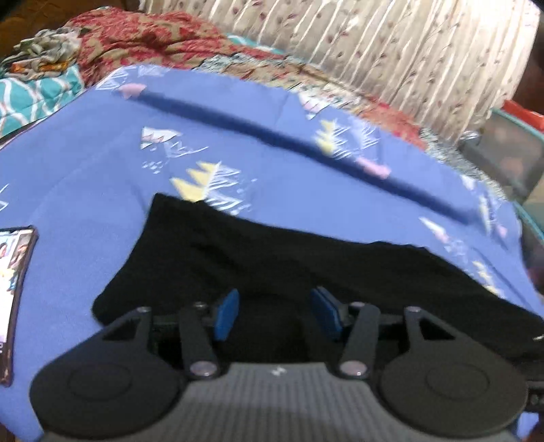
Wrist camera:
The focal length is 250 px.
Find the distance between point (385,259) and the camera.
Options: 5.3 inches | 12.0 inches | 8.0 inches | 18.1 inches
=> 12.0 inches
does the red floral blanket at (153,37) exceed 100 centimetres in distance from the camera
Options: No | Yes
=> No
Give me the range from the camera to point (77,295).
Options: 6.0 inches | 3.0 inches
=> 6.0 inches
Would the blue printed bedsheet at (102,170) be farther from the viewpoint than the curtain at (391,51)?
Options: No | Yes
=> No
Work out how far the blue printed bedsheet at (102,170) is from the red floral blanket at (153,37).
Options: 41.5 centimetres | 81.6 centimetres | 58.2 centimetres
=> 58.2 centimetres
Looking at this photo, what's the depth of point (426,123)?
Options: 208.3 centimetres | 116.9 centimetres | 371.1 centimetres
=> 116.9 centimetres
